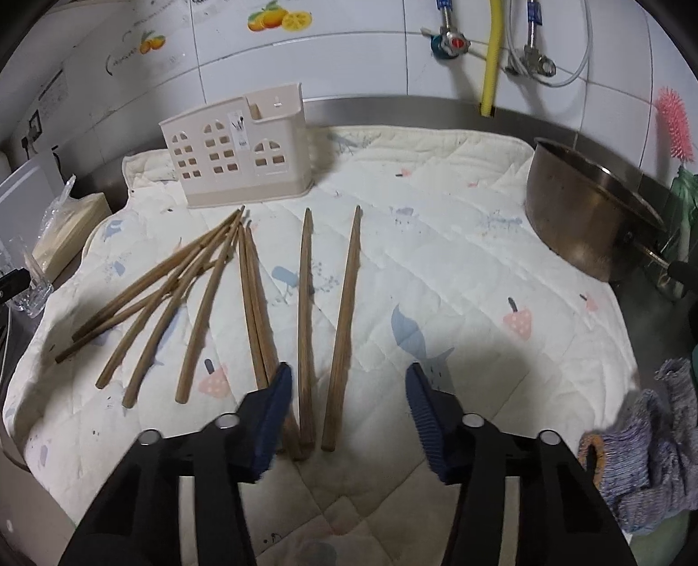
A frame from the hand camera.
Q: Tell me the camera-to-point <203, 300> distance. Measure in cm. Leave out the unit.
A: 20.1
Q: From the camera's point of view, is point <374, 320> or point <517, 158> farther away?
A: point <517, 158>
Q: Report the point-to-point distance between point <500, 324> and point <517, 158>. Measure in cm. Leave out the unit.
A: 32.0
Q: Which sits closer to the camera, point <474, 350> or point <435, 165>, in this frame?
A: point <474, 350>
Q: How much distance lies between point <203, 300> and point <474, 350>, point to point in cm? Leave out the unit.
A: 20.3
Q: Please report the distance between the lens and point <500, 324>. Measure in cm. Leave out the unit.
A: 17.0
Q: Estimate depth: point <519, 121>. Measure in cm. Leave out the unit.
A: 31.7
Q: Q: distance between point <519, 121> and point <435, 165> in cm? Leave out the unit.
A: 16.9
